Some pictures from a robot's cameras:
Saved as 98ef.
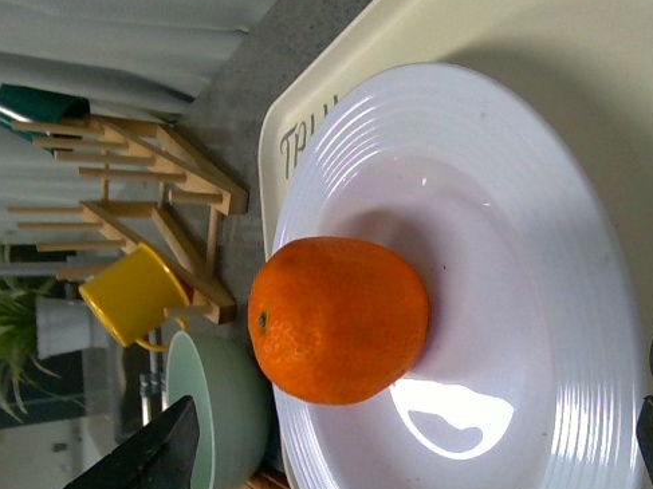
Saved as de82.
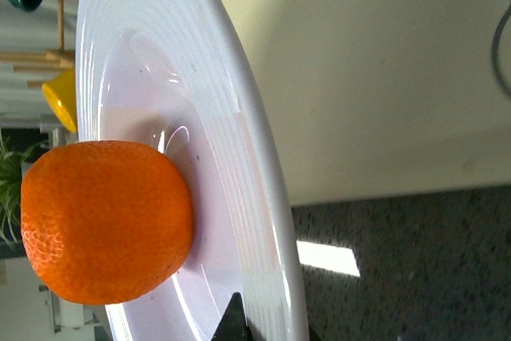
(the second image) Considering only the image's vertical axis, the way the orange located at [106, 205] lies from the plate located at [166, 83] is down.
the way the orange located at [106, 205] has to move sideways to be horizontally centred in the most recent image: right.
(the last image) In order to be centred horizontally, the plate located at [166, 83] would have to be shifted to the right.
